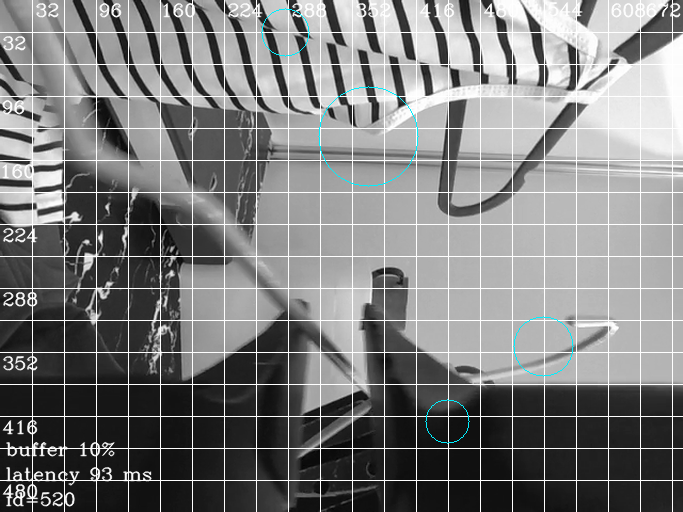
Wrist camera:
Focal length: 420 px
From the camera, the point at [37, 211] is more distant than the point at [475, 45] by 10.6cm.
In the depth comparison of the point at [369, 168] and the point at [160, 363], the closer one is the point at [160, 363].
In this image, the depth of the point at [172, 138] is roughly 44.5cm.
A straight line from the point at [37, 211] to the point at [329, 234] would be 66.4cm long.
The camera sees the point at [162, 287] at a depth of 56.1cm.
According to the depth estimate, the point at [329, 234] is 96.7cm from the camera.
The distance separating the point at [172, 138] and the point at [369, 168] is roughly 61.7cm.
